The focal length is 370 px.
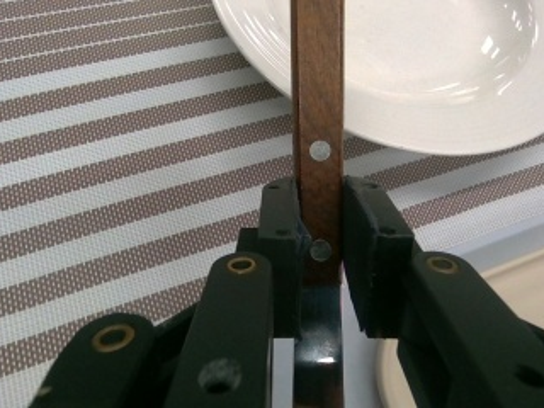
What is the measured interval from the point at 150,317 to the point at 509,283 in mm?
169

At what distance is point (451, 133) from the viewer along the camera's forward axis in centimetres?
16.7

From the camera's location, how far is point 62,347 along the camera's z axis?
0.496ft

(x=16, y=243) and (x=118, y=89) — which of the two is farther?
(x=118, y=89)

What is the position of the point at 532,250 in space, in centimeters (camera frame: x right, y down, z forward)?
(13.4, 2.4, 18.5)

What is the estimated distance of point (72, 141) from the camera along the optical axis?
180 millimetres

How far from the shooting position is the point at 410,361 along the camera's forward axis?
74mm

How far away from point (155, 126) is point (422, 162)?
0.141 meters

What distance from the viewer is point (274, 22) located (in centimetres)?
18.1

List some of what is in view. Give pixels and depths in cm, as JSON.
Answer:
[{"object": "white plate", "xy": [432, 77], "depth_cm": 21.0}, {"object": "striped placemat", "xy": [92, 153], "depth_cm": 17.9}, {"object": "knife", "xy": [318, 128], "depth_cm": 9.5}]

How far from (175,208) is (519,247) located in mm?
174

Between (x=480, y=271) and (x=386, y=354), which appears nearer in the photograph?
(x=386, y=354)

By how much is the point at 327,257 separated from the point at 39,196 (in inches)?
5.55

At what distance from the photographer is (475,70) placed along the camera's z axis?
208 millimetres

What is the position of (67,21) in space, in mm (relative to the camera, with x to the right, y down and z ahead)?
(-111, -99, 202)

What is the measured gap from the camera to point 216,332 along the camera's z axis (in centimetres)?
5.5

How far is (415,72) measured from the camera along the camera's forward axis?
21.1cm

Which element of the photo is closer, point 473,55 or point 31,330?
point 31,330
